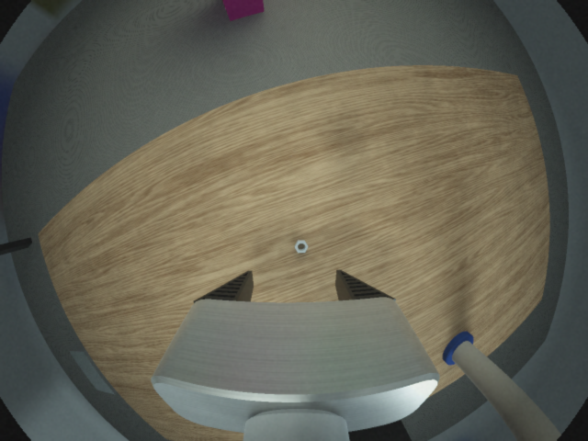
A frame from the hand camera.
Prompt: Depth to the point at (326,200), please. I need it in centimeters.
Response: about 29.1 centimeters

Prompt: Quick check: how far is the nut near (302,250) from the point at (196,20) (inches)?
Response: about 75.8 inches

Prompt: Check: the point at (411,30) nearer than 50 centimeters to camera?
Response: nope

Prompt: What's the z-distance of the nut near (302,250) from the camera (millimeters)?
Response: about 291 millimeters

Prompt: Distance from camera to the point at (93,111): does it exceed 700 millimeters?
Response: yep

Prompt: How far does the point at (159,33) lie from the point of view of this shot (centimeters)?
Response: about 100.7 centimeters

